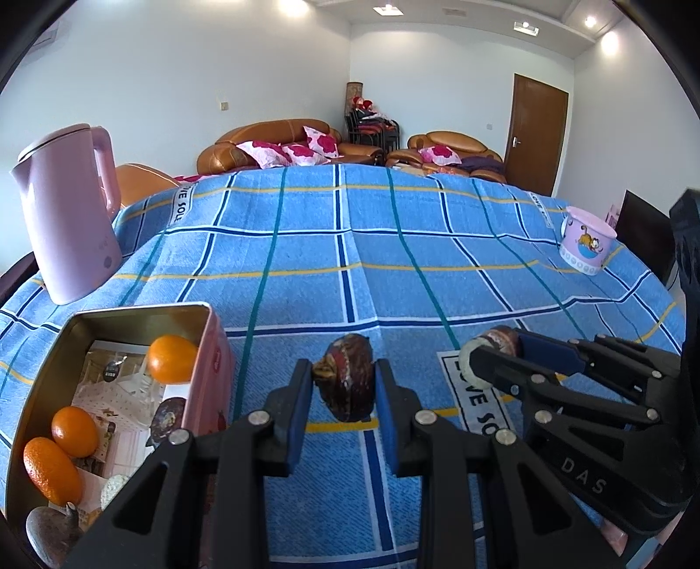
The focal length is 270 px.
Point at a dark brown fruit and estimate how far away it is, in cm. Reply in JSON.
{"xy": [348, 379], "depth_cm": 10.8}
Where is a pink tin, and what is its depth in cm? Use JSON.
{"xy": [210, 350], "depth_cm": 13.0}
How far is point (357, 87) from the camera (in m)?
3.296
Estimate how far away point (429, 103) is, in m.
3.050
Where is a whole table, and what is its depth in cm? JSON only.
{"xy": [393, 272], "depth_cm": 25.9}
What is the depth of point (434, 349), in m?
0.186
